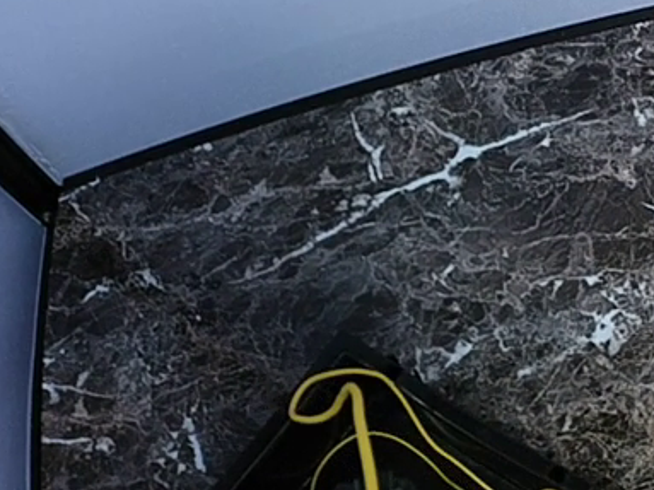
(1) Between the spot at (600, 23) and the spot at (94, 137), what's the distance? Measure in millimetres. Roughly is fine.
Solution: 463
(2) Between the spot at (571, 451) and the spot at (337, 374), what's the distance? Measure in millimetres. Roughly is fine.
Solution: 142
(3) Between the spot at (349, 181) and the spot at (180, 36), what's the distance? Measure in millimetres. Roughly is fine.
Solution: 175
